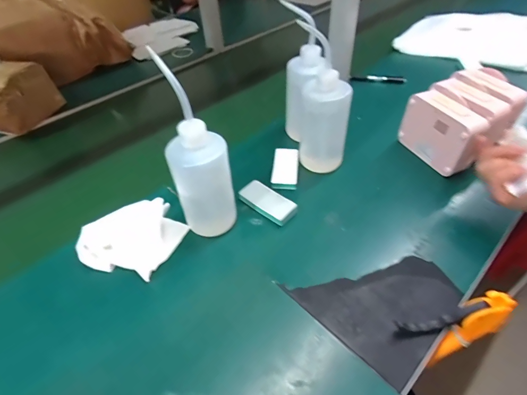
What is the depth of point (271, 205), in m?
0.508
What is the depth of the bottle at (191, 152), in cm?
42.5
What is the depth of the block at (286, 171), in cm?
56.9
